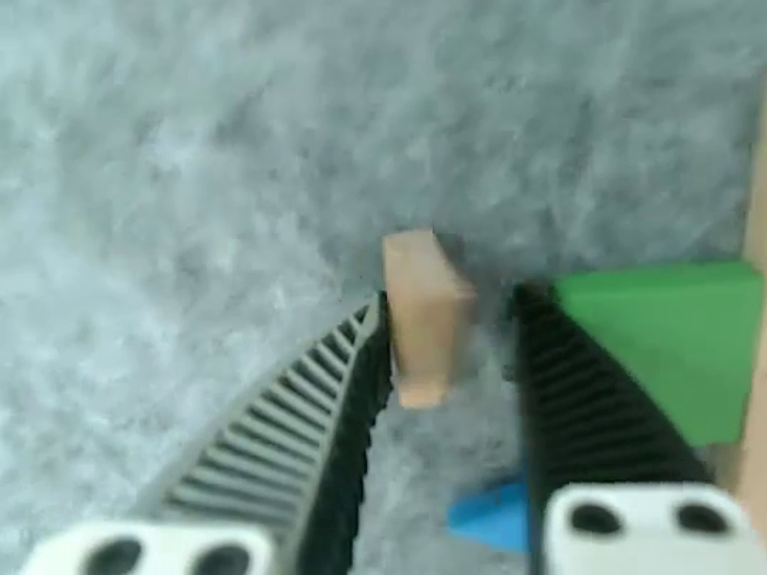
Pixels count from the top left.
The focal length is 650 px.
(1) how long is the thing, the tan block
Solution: The physical length of the tan block comes to roughly 2.9 cm.
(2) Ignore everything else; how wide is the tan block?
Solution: From the image, the width of the tan block is estimated at 1.3 cm.
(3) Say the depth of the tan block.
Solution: The tan block is at a depth of 10.0 cm.
